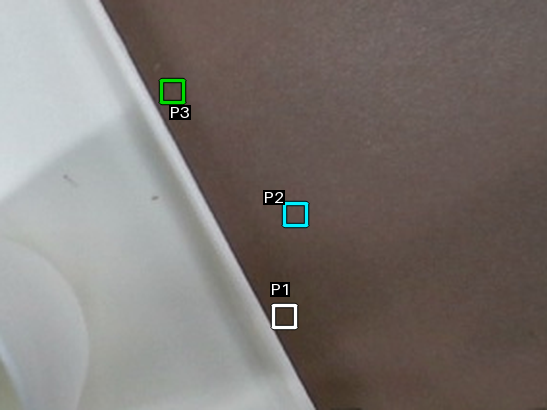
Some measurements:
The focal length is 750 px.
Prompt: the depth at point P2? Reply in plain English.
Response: From the viewpoint of this photo, point P2 is 198 millimeters away.

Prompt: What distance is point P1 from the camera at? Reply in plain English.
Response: Measured from the camera, point P1 is 200 millimeters away.

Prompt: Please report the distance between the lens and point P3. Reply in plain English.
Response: Point P3 sits 196 millimeters from the camera.

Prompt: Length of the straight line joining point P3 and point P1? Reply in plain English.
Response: The 3D distance between point P3 and point P1 comes to 66 millimeters.

